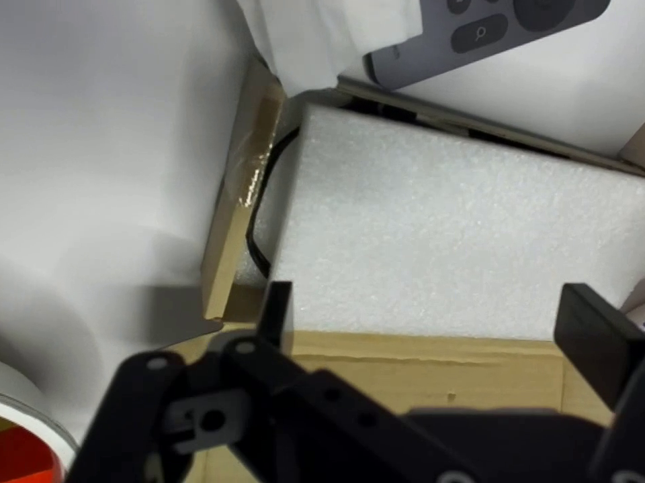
Q: camera to point <152, 451> distance pls
[meters] A rough figure will do.
A: 0.08 m
Q: Give a pixel on an open cardboard box, and its distance along the optical axis in meters.
A: <225, 261>, 0.23 m
Q: How much distance lies between point <267, 195> and the flat white foam slab at <467, 221>, point to point? [meters] A rough figure will do.
A: 0.10 m
Q: How far is point <457, 456> from me, looking through this camera? [meters] A rough figure will do.
A: 0.08 m
